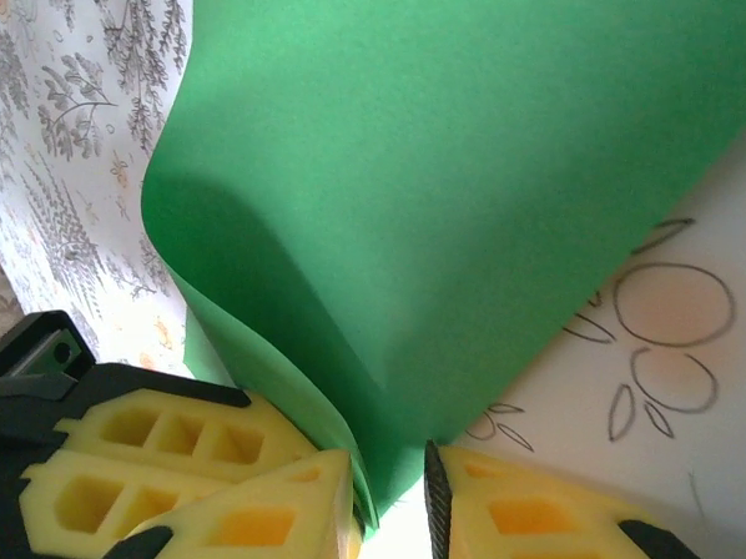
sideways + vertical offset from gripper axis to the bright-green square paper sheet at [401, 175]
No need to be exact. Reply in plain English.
Shift it 0 inches right and 2 inches up.

